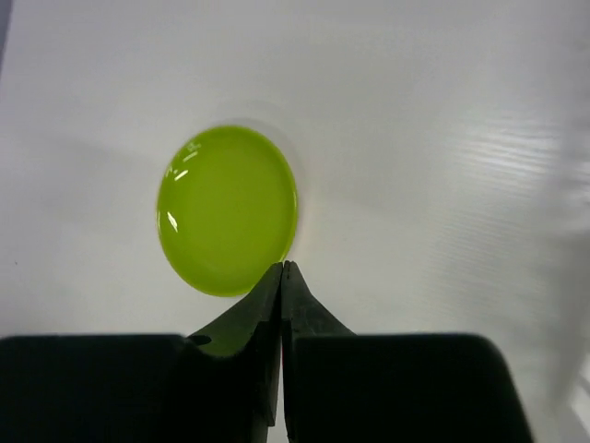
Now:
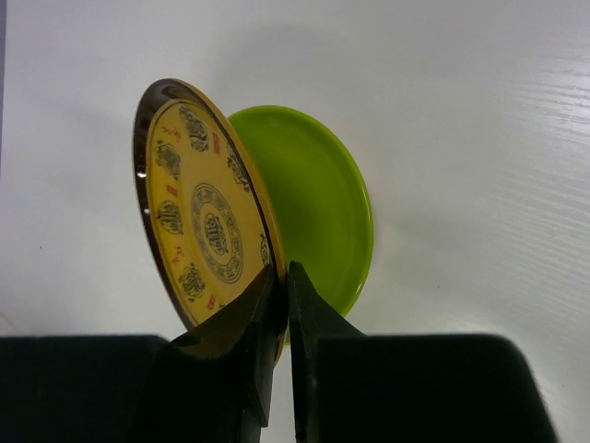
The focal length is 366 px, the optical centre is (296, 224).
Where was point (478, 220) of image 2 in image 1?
[354, 194]
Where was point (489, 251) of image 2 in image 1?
[361, 212]
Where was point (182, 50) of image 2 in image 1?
[154, 100]
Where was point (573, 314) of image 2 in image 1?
[410, 243]
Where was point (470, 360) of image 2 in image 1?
on the gripper
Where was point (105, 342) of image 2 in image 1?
on the gripper
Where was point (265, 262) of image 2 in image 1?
moved
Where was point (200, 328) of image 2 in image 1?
on the gripper
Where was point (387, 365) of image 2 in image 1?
on the gripper
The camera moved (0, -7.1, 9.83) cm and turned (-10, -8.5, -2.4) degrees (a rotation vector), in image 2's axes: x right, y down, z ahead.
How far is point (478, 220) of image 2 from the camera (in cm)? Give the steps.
Match in image 1: (354, 194)
Lens distortion: small
With the camera's turn undone = (354, 194) rotated by (10, 8.5, 2.4) degrees = (417, 129)
Shift in y = 129 − 220 = -91 px
Pixels from centre = 129 − 224 = -95 px
Depth = (focal length × move down − pixels from centre × move ahead) / shift = (366 × (-7.1) − (-95) × 9.83) / (-91) = (-2598.6 − (-933.85)) / (-91) = -1664.75 / (-91) = 18.3 cm
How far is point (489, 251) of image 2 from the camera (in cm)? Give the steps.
Match in image 1: (361, 212)
Lens distortion: small
With the camera's turn undone = (361, 212) rotated by (10, 8.5, 2.4) degrees = (423, 149)
Shift in y = 149 − 251 = -102 px
Pixels from centre = 149 − 224 = -75 px
Depth = (focal length × move down − pixels from centre × move ahead) / shift = (366 × (-7.1) − (-75) × 9.83) / (-102) = (-2598.6 − (-737.25)) / (-102) = -1861.35 / (-102) = 18.2 cm
